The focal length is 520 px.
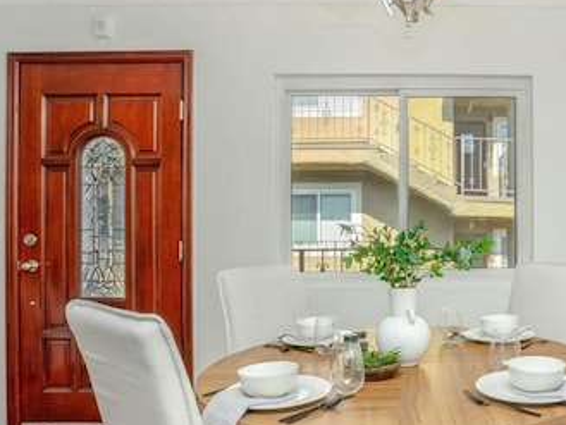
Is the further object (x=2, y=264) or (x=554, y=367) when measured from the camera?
(x=2, y=264)

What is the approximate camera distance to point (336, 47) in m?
2.99

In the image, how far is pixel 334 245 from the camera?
122 inches

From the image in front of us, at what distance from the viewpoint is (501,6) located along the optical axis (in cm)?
284

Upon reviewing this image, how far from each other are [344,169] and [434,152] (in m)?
0.54

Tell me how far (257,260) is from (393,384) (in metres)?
1.69

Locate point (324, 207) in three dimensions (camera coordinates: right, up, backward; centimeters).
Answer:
(26, 3, -309)

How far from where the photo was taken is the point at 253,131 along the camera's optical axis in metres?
3.05

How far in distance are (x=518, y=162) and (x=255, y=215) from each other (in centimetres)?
156

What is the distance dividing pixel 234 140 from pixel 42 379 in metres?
1.74

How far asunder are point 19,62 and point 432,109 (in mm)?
2359

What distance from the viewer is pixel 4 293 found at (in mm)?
3254

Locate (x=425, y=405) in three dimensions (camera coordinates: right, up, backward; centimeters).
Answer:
(35, -47, -121)

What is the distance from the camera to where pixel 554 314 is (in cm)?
194

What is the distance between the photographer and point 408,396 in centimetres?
128

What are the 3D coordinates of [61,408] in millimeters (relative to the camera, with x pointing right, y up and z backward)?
(-1216, -1113, -3158)

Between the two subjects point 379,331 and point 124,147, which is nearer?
point 379,331

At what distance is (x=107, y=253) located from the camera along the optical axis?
3.19 meters

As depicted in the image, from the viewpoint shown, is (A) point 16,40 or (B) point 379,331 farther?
(A) point 16,40

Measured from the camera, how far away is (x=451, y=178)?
9.76 feet

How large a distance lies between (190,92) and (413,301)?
198 centimetres

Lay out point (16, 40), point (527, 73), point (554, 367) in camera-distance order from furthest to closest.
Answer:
point (16, 40) → point (527, 73) → point (554, 367)

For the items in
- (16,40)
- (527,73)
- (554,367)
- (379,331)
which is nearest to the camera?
(554,367)
